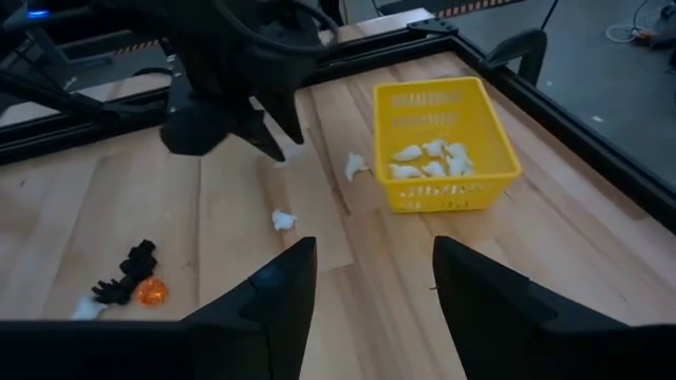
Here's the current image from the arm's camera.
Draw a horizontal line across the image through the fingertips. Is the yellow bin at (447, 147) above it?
Yes.

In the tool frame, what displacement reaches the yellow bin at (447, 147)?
101 mm to the right, then 28 mm down, then 261 mm forward.

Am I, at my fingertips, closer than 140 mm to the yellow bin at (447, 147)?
No.

